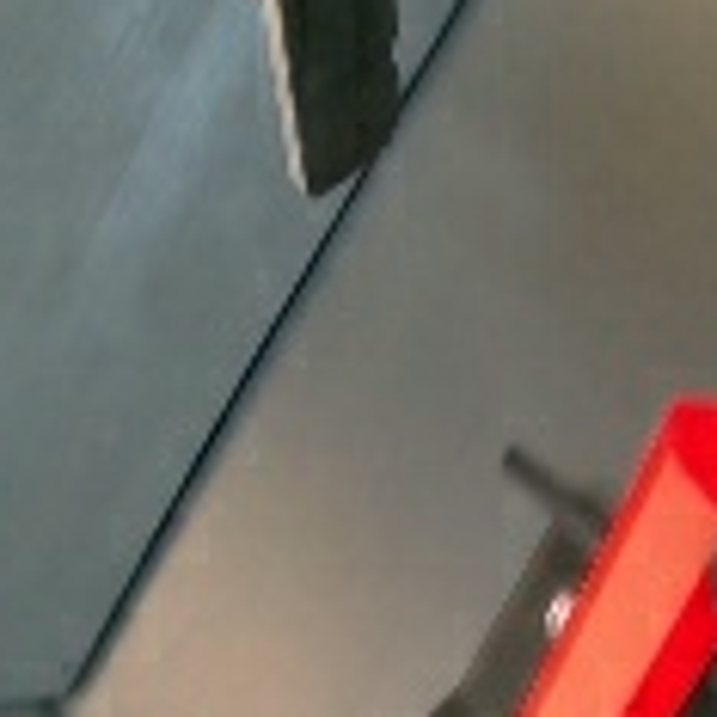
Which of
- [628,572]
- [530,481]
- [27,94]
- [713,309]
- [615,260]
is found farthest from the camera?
[27,94]

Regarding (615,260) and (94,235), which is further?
(94,235)

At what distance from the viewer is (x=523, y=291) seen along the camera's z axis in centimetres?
40.4

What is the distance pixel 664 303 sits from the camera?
0.373 metres

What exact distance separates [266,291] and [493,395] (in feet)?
0.378

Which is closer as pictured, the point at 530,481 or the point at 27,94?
the point at 530,481

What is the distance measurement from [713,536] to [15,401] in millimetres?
326

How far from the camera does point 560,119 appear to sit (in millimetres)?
410

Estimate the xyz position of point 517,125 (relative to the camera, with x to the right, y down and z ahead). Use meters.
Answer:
(0.070, -0.075, 0.420)

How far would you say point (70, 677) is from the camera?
1.553 feet

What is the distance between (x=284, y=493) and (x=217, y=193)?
0.104 metres

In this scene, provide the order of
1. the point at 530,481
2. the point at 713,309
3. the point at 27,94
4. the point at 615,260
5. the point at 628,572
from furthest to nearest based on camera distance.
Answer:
1. the point at 27,94
2. the point at 615,260
3. the point at 713,309
4. the point at 530,481
5. the point at 628,572

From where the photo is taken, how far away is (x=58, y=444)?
17.91 inches

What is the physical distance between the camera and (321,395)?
17.39 inches

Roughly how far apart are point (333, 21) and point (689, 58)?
0.275 m

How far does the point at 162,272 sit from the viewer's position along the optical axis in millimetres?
446

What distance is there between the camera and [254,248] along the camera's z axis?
1.471 feet

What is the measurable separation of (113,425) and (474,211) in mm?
180

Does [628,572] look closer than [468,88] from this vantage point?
Yes

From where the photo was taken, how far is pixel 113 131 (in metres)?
0.436

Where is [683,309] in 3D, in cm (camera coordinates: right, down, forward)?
(12.8, -1.5, 36.9)

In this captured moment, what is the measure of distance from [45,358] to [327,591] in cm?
14.8

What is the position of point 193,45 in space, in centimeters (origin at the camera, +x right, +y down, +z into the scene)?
(-6.8, -9.8, 43.3)
